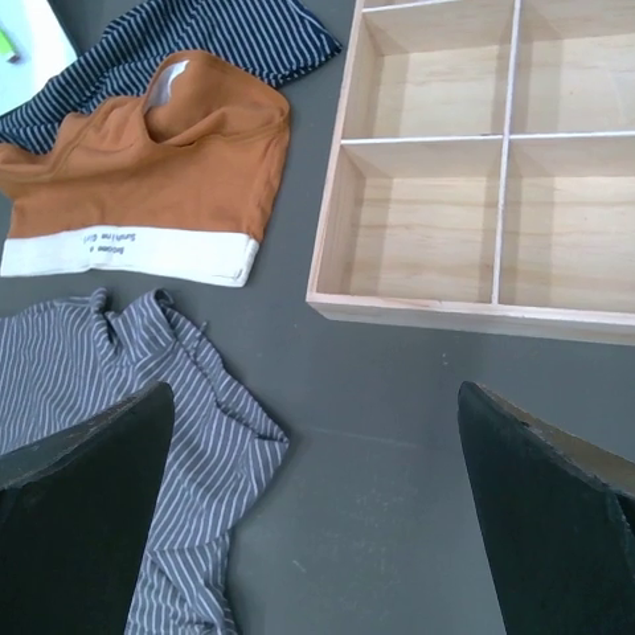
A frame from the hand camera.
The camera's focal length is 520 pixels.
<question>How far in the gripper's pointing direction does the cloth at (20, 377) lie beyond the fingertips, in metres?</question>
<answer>0.171 metres</answer>
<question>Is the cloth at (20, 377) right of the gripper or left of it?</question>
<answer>Left</answer>
